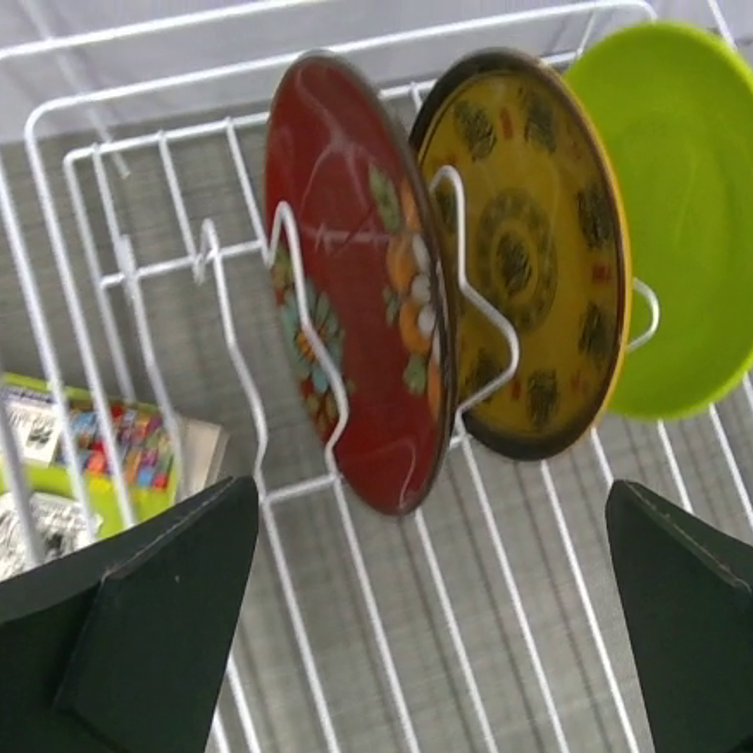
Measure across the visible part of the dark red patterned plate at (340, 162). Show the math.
Actual size ≈ 14.3 cm
Opposite edges: (306, 55), (428, 491)
Apparent size = √((428 - 306)² + (491 - 55)²) = 453 px
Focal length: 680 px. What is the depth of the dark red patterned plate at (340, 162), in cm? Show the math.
Distance from the camera = focal length × actual size / apparent size = 680 × 14.3 / 453 = 21.5 cm
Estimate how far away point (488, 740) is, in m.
0.298
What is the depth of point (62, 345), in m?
0.300
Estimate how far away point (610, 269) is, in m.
0.216
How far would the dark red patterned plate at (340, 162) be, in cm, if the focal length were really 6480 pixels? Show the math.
Distance from the camera = focal length × actual size / apparent size = 6480 × 14.3 / 453 = 204.6 cm
